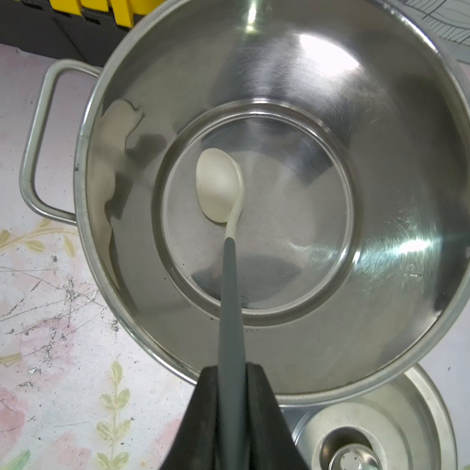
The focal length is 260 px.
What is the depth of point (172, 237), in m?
0.327
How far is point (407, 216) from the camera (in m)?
0.235
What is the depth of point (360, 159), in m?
0.300
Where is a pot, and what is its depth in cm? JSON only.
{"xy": [325, 90], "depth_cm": 26.9}
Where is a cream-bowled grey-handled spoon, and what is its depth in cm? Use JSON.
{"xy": [221, 188], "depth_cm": 29.2}
